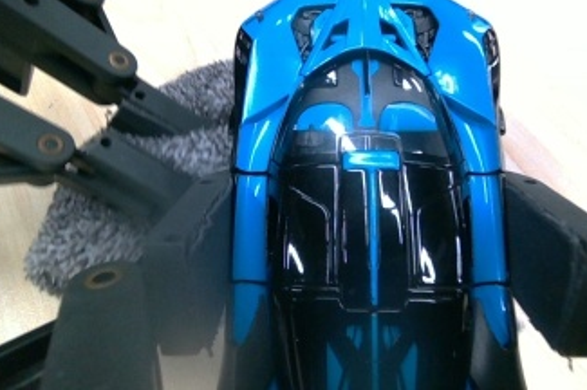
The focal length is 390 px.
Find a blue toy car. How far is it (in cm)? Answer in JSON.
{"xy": [369, 260], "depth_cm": 7.1}
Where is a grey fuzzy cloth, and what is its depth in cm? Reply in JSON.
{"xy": [91, 235], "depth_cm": 10.9}
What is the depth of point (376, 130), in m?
0.079
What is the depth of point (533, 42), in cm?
24.0
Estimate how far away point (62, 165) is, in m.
0.094
